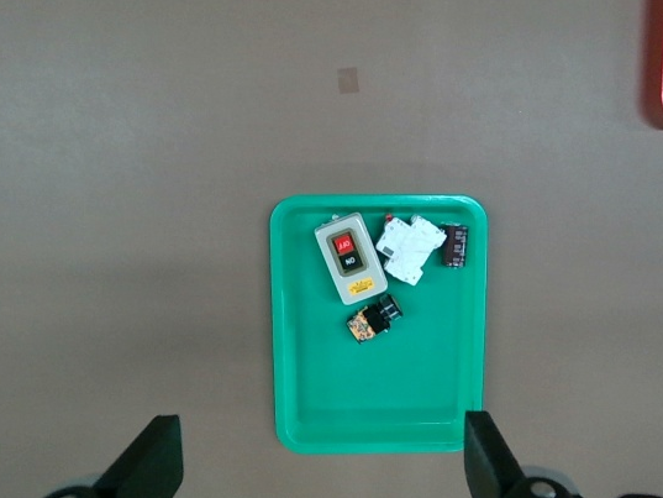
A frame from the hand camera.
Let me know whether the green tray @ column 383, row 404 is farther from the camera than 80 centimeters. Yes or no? No.
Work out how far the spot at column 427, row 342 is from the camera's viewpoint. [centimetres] 62.0
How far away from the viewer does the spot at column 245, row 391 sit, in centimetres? 64.2
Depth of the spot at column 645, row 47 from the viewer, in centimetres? 55.8
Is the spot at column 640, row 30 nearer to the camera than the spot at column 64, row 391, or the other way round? spot at column 640, row 30
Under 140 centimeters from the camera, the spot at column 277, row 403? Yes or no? Yes.
